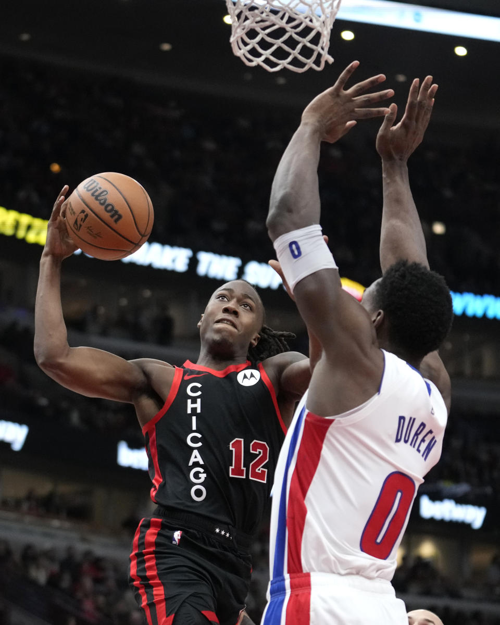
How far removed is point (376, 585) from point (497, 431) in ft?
61.1

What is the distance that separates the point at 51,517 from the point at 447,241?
11411 millimetres

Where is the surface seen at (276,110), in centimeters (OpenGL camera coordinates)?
(64, 490, -2131)

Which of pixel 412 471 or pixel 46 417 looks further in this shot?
pixel 46 417

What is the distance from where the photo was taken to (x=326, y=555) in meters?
2.58

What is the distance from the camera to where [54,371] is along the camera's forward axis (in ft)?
13.3

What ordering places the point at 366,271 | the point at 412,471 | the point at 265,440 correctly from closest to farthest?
the point at 412,471, the point at 265,440, the point at 366,271

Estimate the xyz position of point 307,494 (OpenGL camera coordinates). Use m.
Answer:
(0.17, -0.55, -2.64)

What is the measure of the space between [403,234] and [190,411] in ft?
4.41

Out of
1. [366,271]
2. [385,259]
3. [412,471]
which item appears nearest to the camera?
[412,471]

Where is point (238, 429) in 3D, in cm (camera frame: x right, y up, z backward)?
(-5, -54, -405)

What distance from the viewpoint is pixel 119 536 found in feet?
52.0

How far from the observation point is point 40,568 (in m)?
13.7

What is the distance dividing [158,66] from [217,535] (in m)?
17.5

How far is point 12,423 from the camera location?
15.8 meters

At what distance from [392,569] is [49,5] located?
55.2 feet

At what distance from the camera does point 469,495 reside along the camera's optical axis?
59.3 ft

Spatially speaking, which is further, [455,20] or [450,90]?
[450,90]

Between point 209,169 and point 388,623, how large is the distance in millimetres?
18317

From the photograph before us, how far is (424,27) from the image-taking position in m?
14.8

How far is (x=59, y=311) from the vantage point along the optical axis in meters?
4.07

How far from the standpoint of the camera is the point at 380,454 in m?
2.62

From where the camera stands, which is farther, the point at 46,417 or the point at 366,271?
the point at 366,271
